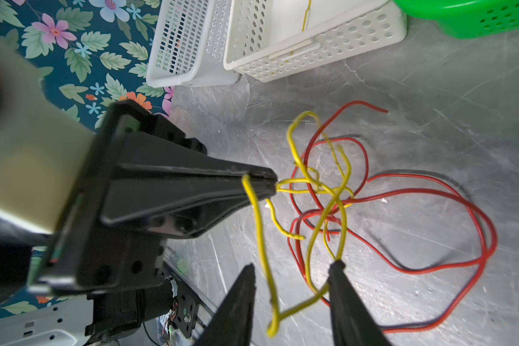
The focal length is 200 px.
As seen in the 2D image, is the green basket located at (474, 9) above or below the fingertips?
Above
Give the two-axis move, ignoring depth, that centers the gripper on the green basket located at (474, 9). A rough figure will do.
Right 5 inches; up 4 inches
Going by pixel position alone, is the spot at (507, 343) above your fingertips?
No
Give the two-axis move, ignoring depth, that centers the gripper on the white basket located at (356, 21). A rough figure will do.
Right 3 inches; up 4 inches
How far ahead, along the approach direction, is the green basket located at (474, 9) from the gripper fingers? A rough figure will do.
4 inches
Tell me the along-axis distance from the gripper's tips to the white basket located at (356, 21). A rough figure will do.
7 inches
